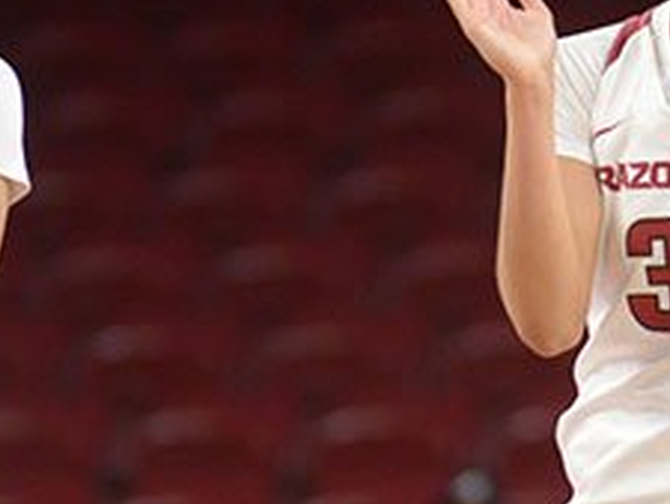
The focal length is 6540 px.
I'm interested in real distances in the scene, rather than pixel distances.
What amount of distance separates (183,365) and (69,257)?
1.60m

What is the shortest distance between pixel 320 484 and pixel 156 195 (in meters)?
3.96

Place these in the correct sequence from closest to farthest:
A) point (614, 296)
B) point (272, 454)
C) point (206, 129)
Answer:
point (614, 296), point (272, 454), point (206, 129)

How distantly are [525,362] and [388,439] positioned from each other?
1.62 meters

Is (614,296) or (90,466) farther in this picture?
(90,466)

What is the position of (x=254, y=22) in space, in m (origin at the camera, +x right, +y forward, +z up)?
(-0.35, 28.31, 0.99)

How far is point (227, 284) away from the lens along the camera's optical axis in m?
24.7

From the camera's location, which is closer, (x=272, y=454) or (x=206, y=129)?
(x=272, y=454)

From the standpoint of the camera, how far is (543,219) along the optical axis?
8.84 m

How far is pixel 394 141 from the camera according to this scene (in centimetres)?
2636

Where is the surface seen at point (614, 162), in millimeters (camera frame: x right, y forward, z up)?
(395, 9237, 126)

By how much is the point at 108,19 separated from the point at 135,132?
1819 mm

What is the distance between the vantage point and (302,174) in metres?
26.1

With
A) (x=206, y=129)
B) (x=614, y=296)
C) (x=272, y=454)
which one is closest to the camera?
(x=614, y=296)

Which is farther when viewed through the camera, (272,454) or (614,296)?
(272,454)

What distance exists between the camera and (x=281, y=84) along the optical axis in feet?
90.0

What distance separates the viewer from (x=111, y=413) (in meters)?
23.7

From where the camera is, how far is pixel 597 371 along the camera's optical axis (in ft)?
30.6

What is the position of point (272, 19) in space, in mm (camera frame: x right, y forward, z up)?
(-271, 28374, 1008)

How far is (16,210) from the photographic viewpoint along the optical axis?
26727 mm

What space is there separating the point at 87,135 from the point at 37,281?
156 cm

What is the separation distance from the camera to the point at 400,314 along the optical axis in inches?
958

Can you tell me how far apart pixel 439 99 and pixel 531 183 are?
1798 cm
